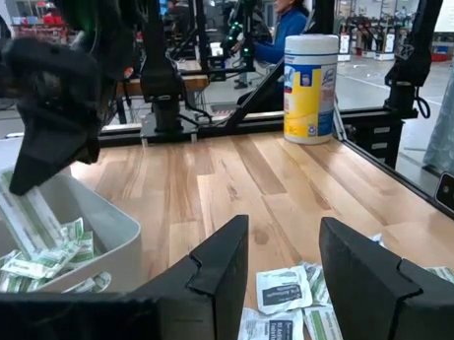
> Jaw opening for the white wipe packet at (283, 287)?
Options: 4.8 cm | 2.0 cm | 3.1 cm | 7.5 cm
4.8 cm
